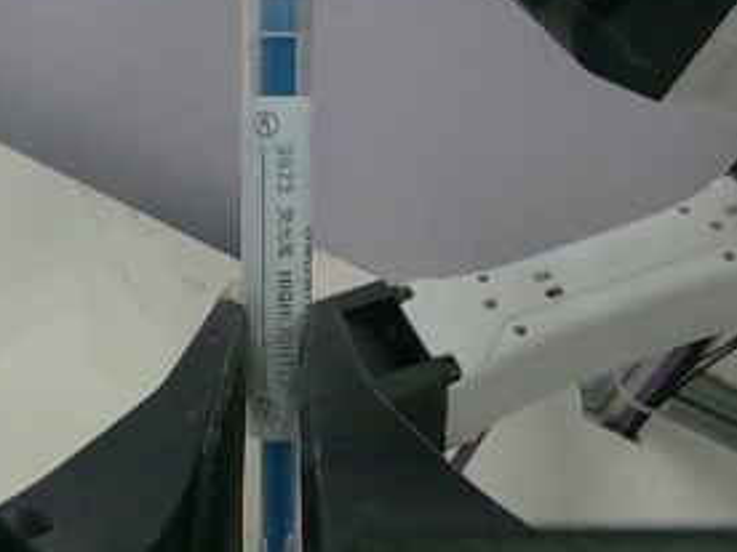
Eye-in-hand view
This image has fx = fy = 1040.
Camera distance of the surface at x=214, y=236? 76.8 cm
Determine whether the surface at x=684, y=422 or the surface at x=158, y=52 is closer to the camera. The surface at x=158, y=52
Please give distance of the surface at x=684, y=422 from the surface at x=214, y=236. 40.8 cm
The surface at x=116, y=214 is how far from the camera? 69.9 cm
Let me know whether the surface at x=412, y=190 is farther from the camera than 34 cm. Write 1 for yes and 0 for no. 1
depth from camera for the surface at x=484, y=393 45.0 cm
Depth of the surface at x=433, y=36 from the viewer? 68.9 cm
